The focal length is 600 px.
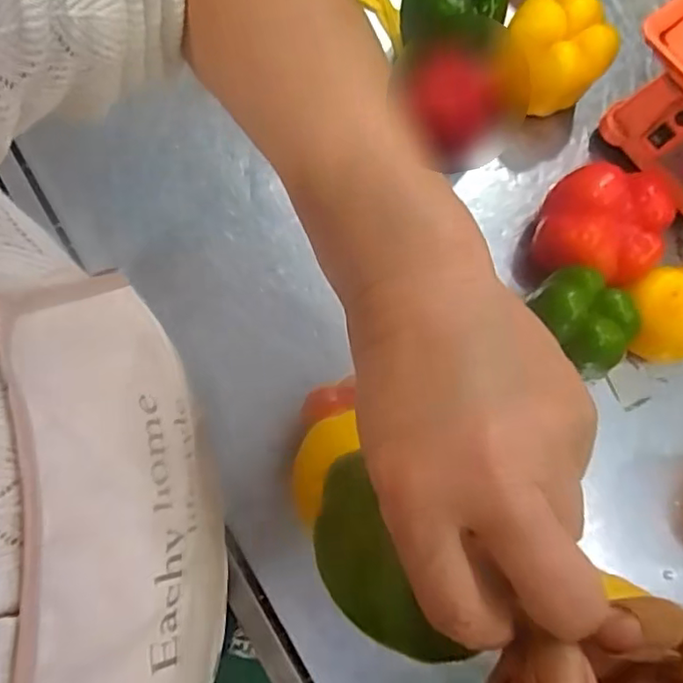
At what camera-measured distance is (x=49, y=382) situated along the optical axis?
0.724 feet

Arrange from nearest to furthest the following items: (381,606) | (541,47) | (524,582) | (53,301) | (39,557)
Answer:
(524,582), (39,557), (53,301), (381,606), (541,47)

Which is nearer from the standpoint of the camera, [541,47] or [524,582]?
[524,582]

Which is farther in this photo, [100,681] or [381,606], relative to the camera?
[381,606]

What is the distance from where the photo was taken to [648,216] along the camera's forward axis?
19.60 inches

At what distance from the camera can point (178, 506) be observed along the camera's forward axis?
268 mm

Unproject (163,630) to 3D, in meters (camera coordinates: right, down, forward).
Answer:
(-0.073, 0.117, 0.247)

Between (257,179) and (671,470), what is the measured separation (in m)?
0.442

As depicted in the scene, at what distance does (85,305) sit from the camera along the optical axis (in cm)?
24.7

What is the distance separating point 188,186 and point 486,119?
288 millimetres

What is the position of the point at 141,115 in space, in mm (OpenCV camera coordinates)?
(-193, -218, 552)

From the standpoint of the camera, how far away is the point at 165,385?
0.933 feet

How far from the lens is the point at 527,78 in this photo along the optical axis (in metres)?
0.541

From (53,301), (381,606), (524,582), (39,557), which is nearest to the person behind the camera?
(524,582)

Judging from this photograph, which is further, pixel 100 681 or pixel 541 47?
pixel 541 47

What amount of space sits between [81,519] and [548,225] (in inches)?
17.21

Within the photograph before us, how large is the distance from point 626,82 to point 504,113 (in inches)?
6.41

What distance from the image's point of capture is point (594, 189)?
1.613 ft

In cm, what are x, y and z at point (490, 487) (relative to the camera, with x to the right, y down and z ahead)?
(4.2, 4.1, 18.0)

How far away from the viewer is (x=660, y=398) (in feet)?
1.832

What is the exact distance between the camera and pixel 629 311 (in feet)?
1.600

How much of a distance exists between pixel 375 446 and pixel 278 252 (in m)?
0.377

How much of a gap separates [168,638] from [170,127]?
45.6 centimetres
